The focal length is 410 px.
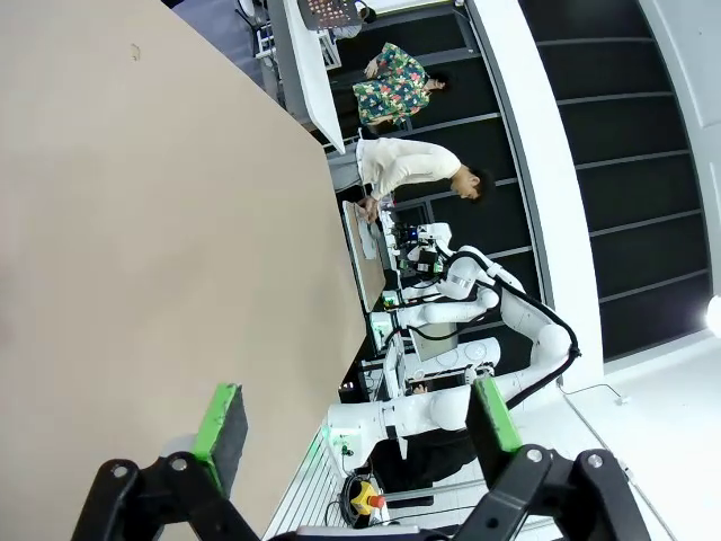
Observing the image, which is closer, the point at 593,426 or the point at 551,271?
the point at 593,426

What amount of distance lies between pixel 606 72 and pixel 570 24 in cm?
75.5

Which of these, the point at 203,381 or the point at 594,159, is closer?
the point at 203,381

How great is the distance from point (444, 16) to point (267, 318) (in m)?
5.256

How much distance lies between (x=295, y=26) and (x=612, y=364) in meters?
4.843

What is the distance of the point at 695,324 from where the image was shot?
402.3 centimetres

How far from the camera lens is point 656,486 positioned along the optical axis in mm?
2306

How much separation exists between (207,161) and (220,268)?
125mm

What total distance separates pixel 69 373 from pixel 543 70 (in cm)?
511.3

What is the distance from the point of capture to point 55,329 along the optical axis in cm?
19.2

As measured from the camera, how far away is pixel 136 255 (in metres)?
0.286

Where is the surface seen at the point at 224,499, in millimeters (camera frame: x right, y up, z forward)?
(-34, -55, 87)

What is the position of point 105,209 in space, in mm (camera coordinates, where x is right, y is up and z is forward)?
(-185, 50, 255)

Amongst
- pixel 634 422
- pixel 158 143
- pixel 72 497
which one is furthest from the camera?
pixel 634 422

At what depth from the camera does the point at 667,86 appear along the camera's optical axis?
380.2 centimetres

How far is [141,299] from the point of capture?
28.3 centimetres

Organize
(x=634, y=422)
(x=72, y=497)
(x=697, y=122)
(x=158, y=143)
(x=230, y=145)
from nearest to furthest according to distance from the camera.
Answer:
(x=72, y=497) → (x=158, y=143) → (x=230, y=145) → (x=634, y=422) → (x=697, y=122)

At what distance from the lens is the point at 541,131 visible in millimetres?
4075

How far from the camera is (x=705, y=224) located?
388.0 cm

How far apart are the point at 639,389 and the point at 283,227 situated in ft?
14.984

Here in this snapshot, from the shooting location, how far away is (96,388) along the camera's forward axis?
0.705 feet

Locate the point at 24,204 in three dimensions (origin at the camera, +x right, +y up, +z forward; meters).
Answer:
(-0.196, 0.042, 0.179)

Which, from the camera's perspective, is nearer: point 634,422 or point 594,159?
point 634,422
